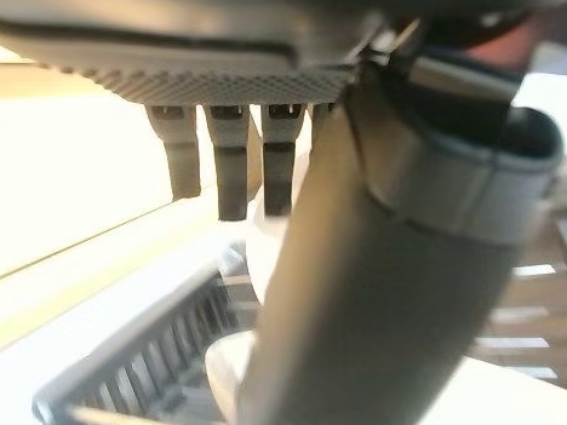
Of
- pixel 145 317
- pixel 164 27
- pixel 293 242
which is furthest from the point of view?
pixel 145 317

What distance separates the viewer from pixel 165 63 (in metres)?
0.063

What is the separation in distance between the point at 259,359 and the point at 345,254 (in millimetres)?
36

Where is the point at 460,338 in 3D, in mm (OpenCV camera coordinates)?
(30, 22, 66)

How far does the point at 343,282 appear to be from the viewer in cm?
6.4

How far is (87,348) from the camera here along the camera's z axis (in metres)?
0.319

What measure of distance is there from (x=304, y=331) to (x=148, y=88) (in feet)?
0.190

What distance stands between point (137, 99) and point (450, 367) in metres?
0.083

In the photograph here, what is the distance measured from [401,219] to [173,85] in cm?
5.0

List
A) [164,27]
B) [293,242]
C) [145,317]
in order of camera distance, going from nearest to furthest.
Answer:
[164,27] → [293,242] → [145,317]

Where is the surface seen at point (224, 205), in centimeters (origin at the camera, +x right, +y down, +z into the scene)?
(-2.5, -0.3, 15.4)

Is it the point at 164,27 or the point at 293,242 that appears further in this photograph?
the point at 293,242

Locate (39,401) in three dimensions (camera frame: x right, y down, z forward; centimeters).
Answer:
(-18.9, 14.6, 27.7)

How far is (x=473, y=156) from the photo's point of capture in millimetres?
52

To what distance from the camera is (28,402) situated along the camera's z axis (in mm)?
275

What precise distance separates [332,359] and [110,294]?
1.203ft

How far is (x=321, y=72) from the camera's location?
65mm

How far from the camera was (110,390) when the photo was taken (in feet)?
1.020

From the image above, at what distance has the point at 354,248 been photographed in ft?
0.203

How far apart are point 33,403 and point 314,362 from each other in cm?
30.8

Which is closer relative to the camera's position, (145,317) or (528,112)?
(528,112)

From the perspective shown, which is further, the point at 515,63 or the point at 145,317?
the point at 145,317

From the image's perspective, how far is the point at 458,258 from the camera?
0.059 metres
